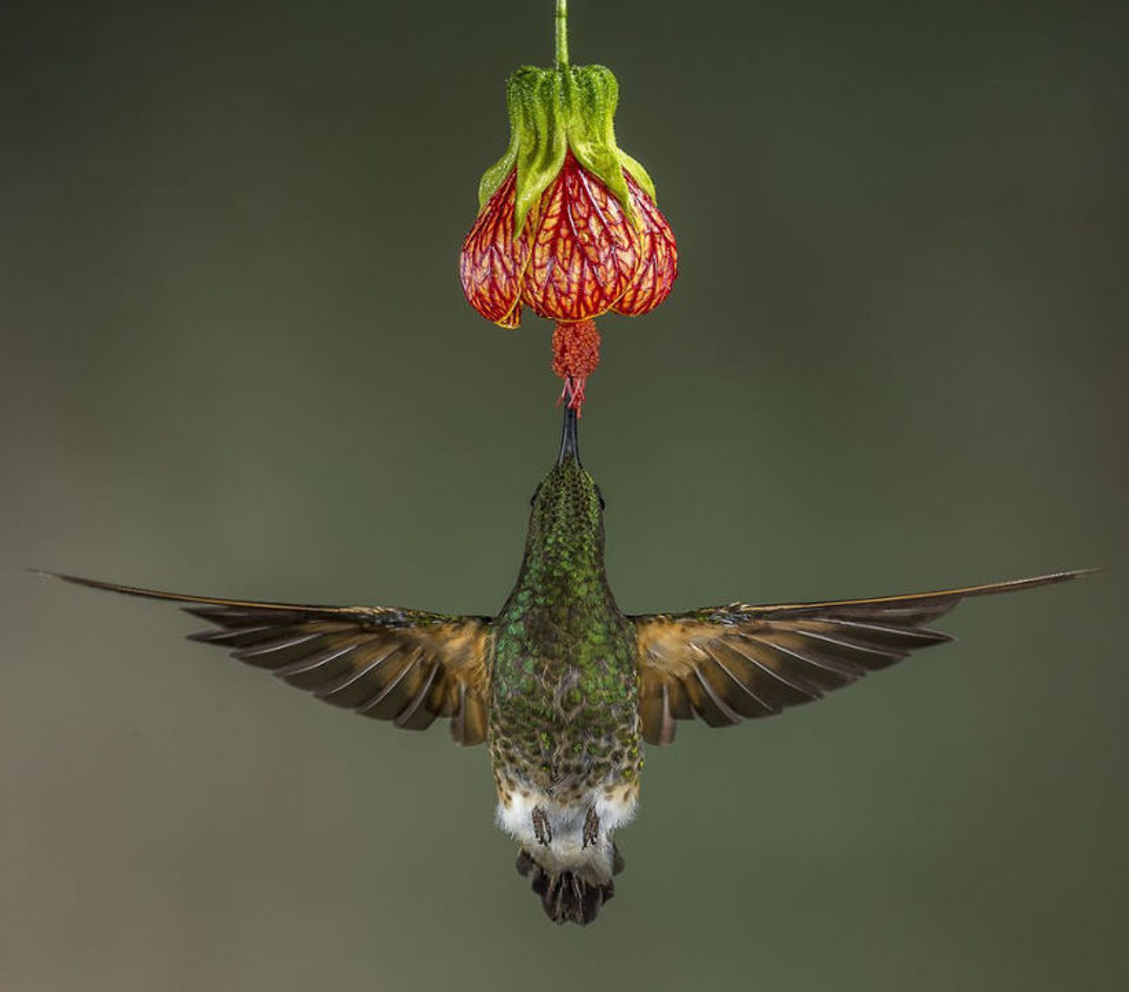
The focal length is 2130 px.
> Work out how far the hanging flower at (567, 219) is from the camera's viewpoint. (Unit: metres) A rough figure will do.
0.28 m
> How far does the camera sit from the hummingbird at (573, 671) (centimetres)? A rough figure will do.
34 cm
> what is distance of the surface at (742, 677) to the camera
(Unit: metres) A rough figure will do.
0.36 m
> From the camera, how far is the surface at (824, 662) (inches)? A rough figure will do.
14 in
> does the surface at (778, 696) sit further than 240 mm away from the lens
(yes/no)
yes
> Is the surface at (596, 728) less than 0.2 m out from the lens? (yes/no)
no
